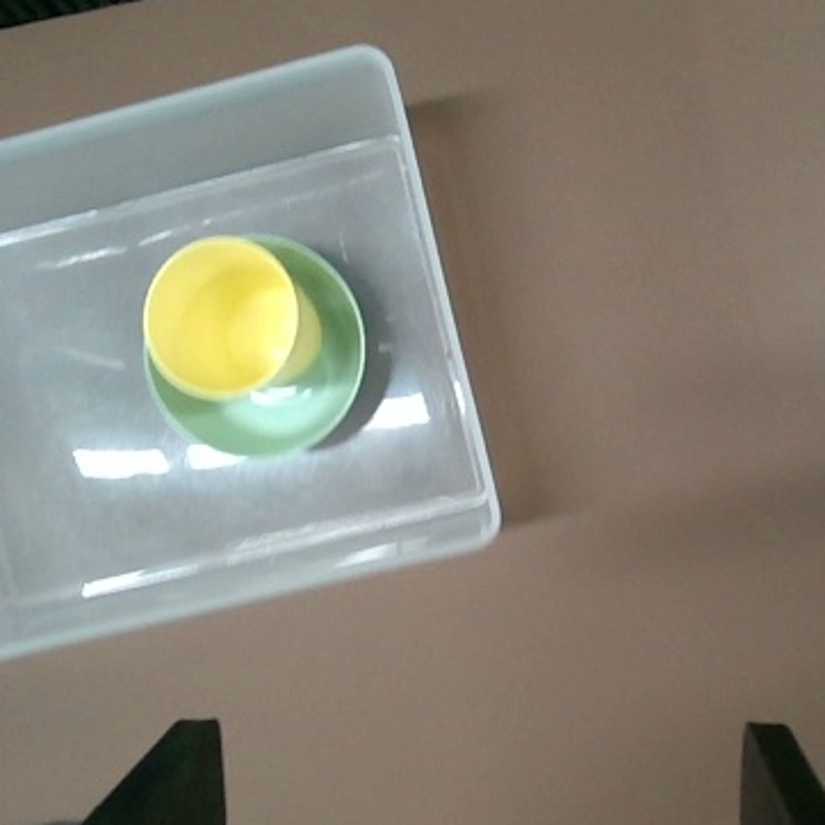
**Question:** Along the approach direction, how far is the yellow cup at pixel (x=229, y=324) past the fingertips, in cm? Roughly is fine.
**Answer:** approx. 29 centimetres

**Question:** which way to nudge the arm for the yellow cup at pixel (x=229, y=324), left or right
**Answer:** left

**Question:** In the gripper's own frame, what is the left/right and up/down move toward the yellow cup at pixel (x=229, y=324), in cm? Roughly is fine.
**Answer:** 15 centimetres to the left, then 10 centimetres up

